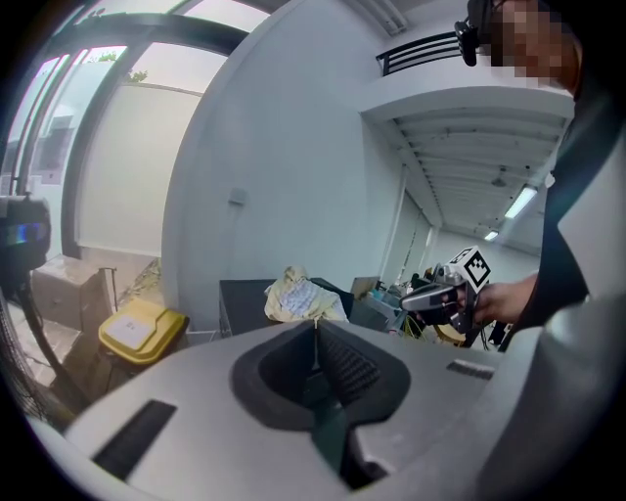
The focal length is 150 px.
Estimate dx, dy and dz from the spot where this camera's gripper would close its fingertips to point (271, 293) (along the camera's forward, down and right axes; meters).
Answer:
(0.427, 0.114, -0.165)

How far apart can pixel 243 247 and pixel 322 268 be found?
2.302ft

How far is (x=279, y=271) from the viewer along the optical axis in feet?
3.387

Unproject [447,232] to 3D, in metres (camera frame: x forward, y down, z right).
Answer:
(4.117, -0.599, 4.779)

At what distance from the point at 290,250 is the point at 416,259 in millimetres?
4546

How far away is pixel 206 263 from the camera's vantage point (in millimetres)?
735

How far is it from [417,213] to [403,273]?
161.5 cm

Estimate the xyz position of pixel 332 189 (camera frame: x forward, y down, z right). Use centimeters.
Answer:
(113.1, -48.5, 15.6)

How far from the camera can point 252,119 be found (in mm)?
656

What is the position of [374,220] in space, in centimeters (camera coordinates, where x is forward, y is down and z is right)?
(163.7, -33.7, 72.2)

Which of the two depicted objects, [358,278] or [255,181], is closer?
[255,181]

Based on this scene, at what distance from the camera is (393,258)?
9.258 ft

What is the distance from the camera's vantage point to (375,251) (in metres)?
1.844

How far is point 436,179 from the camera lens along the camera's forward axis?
221.7cm

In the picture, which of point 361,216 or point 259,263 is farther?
point 361,216

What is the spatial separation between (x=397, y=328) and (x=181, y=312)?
84.31 inches

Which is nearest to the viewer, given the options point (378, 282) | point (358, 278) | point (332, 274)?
point (332, 274)

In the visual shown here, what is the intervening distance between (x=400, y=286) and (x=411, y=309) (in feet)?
13.106

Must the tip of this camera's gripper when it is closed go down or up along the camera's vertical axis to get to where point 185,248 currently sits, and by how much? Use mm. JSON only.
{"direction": "up", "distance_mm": 60}

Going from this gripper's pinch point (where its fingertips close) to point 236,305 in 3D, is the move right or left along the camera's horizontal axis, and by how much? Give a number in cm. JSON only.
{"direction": "left", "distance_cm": 26.8}

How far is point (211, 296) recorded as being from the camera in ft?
2.564

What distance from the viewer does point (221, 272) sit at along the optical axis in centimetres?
79.6

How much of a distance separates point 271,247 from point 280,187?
15.45 inches

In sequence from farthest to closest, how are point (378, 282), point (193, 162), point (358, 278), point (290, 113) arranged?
1. point (378, 282)
2. point (358, 278)
3. point (290, 113)
4. point (193, 162)

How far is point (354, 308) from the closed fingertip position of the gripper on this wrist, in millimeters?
592

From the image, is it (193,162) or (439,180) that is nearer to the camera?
(193,162)

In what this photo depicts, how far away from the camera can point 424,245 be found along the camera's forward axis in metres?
4.409
